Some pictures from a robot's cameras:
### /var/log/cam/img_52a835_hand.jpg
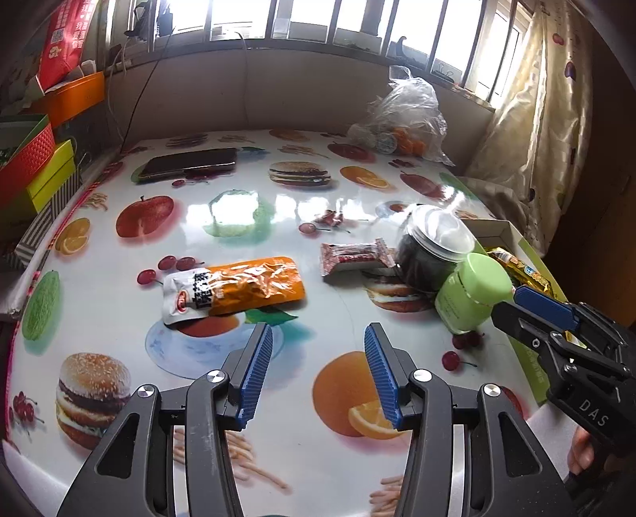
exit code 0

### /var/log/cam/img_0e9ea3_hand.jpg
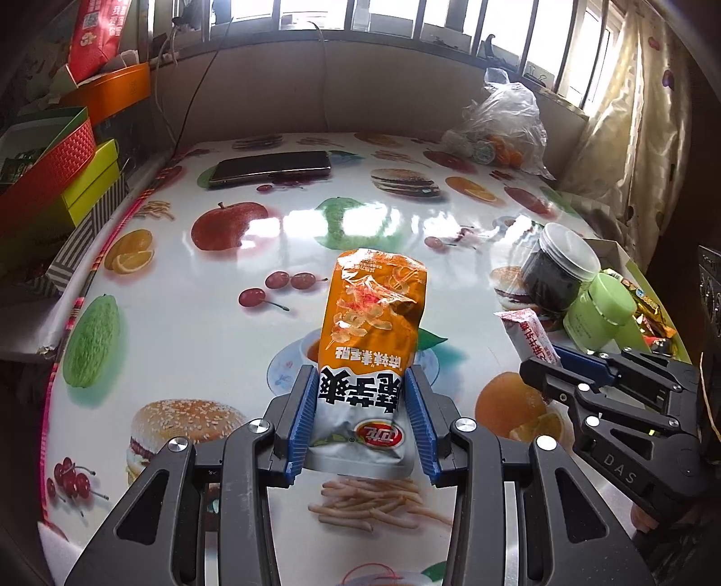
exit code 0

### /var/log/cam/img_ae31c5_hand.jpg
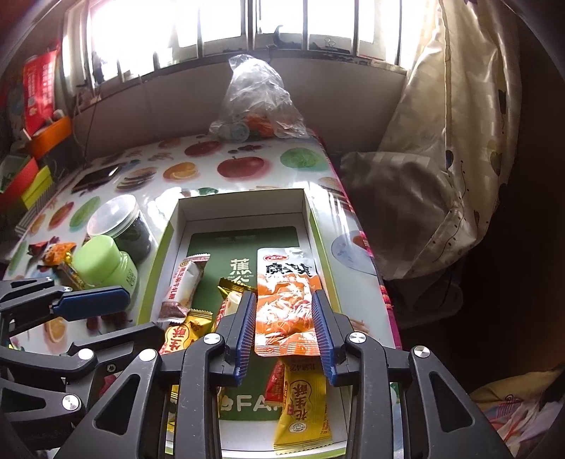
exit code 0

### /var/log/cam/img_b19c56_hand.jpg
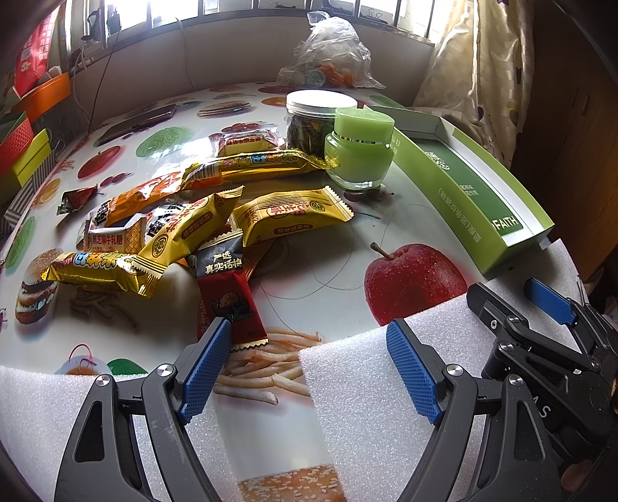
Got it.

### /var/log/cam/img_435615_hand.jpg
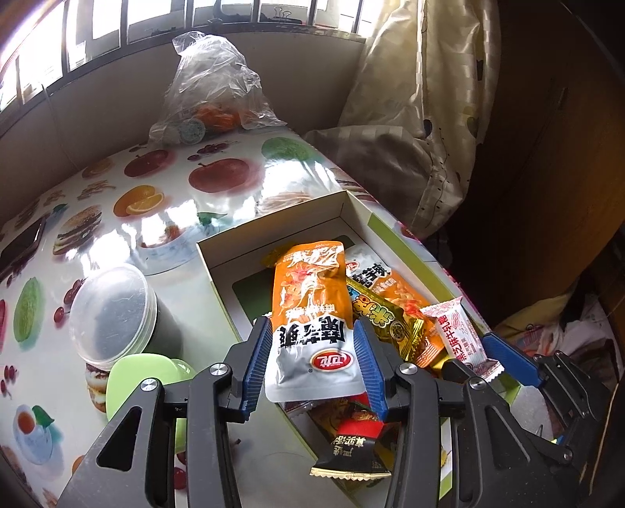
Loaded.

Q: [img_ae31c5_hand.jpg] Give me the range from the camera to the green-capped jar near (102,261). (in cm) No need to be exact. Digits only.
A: 14
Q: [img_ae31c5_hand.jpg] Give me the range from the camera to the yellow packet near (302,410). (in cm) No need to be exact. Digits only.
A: 10
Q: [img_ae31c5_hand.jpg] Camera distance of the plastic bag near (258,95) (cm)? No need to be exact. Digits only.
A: 36
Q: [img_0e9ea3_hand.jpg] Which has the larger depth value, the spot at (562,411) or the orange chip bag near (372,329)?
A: spot at (562,411)
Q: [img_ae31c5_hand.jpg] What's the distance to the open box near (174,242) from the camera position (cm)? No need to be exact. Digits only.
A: 21
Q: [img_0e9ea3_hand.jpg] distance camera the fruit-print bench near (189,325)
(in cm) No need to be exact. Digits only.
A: 18
